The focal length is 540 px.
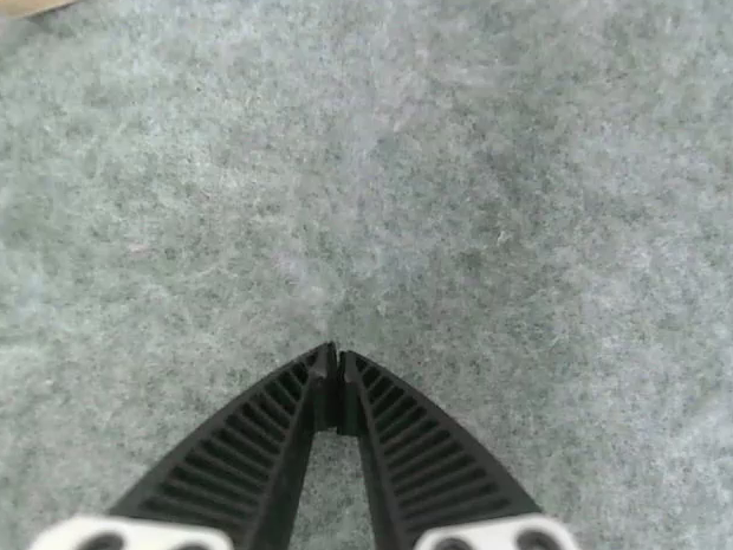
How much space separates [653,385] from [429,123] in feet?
0.286

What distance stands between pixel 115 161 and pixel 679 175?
0.145 metres

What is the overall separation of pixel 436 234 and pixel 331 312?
33 mm

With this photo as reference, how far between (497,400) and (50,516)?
0.357 feet

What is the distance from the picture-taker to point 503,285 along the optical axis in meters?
0.137

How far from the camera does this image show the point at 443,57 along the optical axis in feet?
0.467

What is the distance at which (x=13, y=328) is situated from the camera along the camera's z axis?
0.418ft

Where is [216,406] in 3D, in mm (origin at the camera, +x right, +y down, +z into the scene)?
(-36, 31, 128)

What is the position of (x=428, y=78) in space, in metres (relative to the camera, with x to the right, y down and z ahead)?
(0.016, -0.052, 0.141)

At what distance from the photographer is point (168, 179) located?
134 mm

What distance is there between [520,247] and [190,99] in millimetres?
92

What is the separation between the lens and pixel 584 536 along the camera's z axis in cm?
13.1

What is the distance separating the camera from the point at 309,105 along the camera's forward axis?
0.138 meters

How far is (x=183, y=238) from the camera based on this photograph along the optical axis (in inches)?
5.21

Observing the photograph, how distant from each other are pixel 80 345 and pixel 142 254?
0.085ft

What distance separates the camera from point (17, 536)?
123 millimetres

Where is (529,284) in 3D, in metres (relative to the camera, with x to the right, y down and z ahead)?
(0.041, 0.002, 0.138)

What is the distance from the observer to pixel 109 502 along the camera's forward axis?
0.125 m
